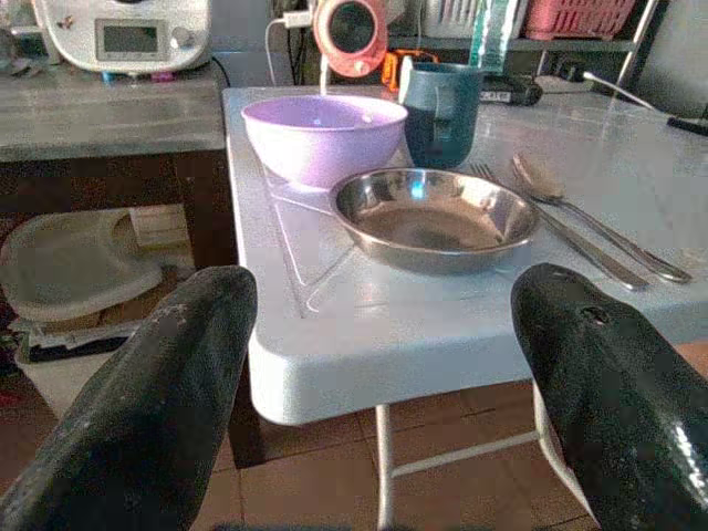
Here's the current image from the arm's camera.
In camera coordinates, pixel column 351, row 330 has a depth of 22.9 cm.
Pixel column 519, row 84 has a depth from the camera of 75.6 cm.
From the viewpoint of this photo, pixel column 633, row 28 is 98.3 cm away.
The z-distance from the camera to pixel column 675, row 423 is 5.5 cm.
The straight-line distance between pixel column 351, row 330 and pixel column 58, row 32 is 86.9 cm.
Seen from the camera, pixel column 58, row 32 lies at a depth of 78.0 cm.
